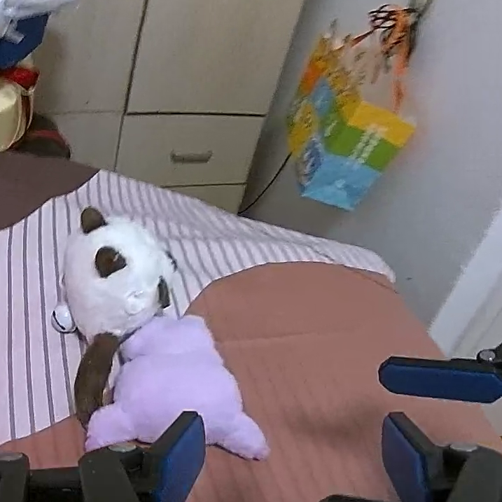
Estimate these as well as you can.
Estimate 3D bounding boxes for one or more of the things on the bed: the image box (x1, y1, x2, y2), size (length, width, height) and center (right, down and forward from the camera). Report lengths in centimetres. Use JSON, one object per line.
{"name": "panda plush toy", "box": [52, 207, 175, 425], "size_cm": [10.3, 7.1, 7.5], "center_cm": [-9.9, 3.9, 30.9]}

